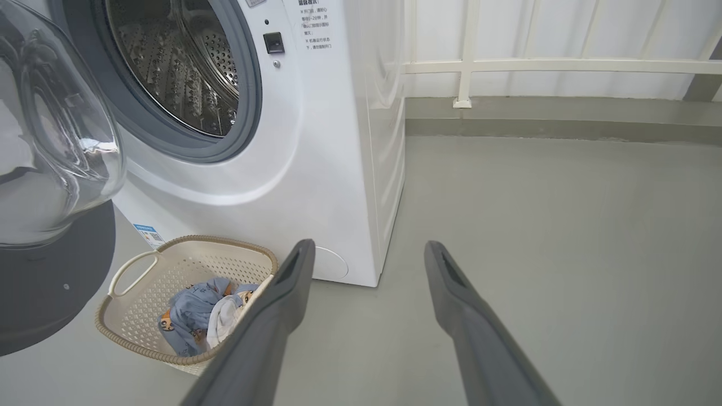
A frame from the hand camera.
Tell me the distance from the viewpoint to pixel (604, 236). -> It's about 600 millimeters away.
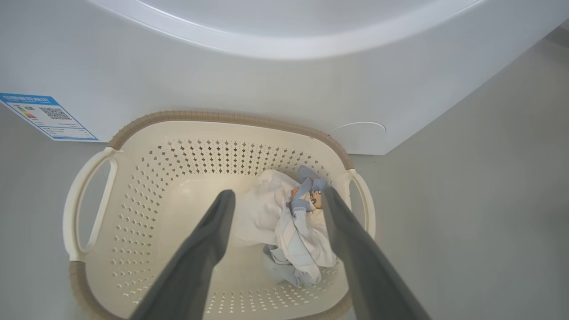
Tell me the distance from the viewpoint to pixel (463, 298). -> It's about 386 millimeters away.
